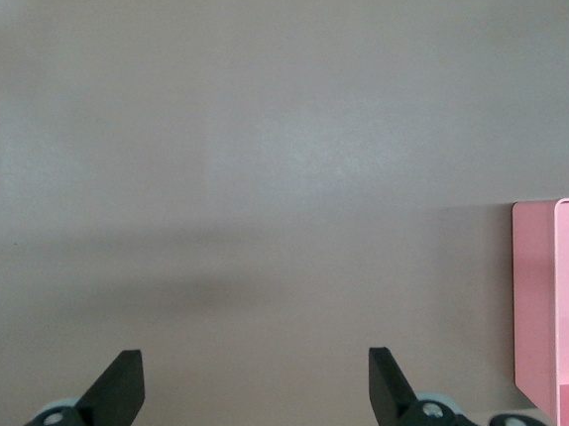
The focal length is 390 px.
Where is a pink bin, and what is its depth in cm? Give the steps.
Position in the image: (554, 231)
Endpoints: (555, 200), (555, 419)
Size in pixels = 419 - 200 = 219 px
Actual size ≈ 29.7 cm
Distance from the camera = focal length · actual size / size in pixels = 390 · 29.7 / 219 = 52.9 cm
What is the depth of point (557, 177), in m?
0.59
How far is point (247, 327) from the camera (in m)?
0.58
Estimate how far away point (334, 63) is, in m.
0.56
